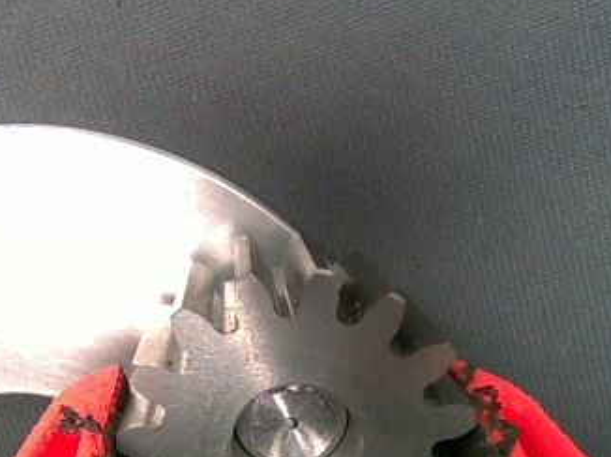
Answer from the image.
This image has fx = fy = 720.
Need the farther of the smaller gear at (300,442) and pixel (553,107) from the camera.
pixel (553,107)
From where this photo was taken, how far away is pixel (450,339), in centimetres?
13.1
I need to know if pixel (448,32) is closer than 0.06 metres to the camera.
Nope.
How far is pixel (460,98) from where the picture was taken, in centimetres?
12.2
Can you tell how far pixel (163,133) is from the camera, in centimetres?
11.6
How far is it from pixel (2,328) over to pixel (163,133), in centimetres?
4.1
